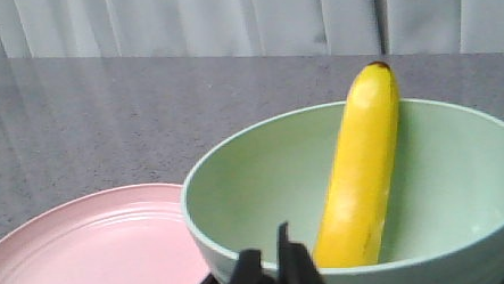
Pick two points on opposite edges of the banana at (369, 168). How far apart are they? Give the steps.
Physical size ≈ 4.0 cm
Endpoints: (333, 161), (392, 173)
Size in pixels = √((392 - 333)² + (173 - 161)²) = 60 px
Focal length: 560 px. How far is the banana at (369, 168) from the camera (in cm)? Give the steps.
Distance from the camera = focal length · physical size / size in pixels = 560 · 4.0 / 60 = 37.3 cm
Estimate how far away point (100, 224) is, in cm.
49.1
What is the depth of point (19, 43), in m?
1.219
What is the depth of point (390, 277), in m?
0.241
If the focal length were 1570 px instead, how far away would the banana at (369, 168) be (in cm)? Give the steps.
Distance from the camera = focal length · physical size / size in pixels = 1570 · 4.0 / 60 = 104.7 cm
